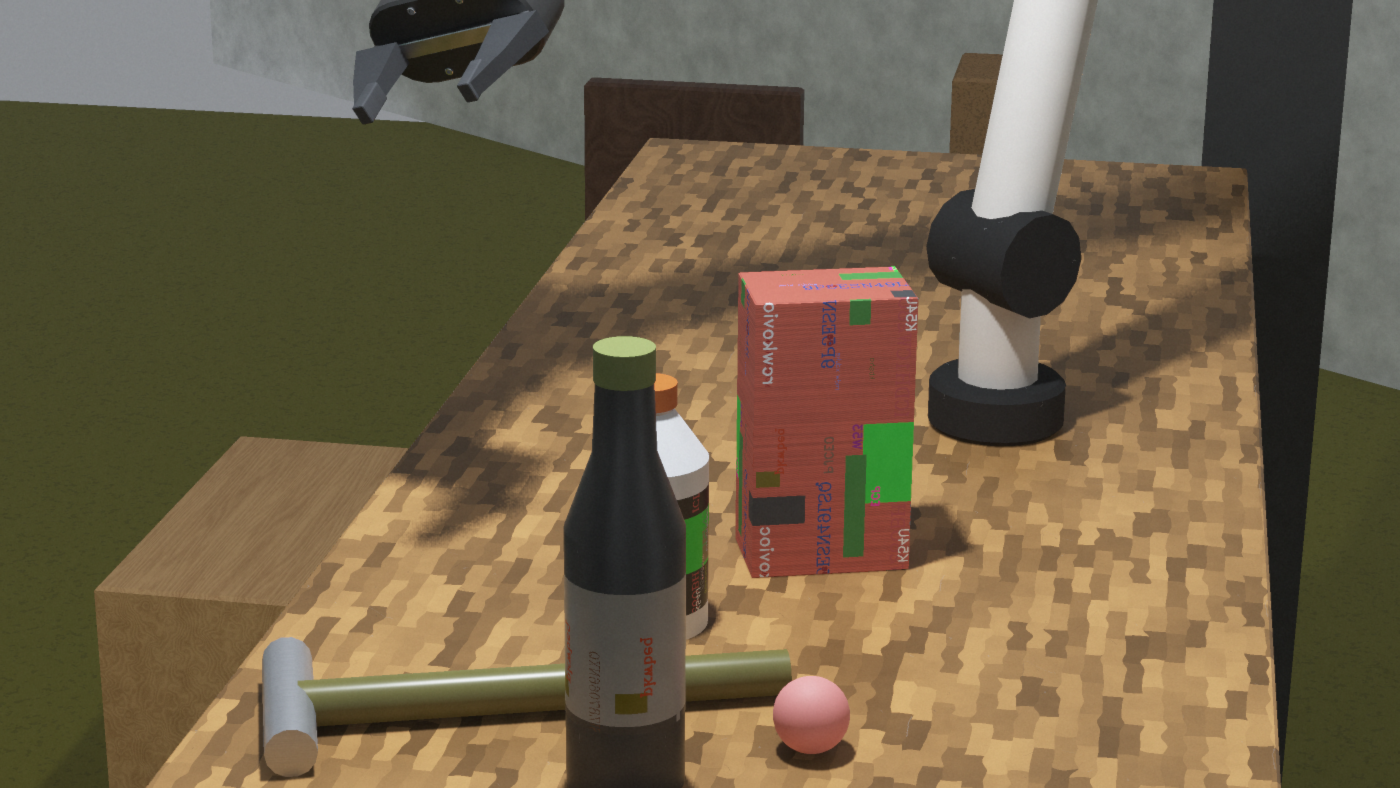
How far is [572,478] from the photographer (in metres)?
1.739

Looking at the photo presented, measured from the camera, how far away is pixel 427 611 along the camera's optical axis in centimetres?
154.4

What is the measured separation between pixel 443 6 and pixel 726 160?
0.970 meters

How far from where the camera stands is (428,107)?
6172 mm

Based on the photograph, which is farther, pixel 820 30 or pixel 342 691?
pixel 820 30

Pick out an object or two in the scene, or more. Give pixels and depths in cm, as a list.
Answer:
- bottle (625, 590): 128.8 cm
- ball (811, 714): 136.0 cm

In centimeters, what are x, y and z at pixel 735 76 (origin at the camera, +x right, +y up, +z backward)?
(7.2, 64.5, -545.0)

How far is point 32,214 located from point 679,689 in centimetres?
437.5

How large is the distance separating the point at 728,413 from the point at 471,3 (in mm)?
433

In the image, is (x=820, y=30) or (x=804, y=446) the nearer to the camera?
(x=804, y=446)

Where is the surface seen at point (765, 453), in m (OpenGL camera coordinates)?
(0.038, -0.035, -1.564)

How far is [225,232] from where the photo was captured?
5.345 metres

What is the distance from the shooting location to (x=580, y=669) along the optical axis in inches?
51.64

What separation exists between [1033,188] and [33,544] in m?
2.438

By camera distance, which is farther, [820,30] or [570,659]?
[820,30]

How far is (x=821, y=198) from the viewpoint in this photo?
2.367 m

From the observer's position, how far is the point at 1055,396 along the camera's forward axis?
70.90 inches

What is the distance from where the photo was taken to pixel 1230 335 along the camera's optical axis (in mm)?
2020
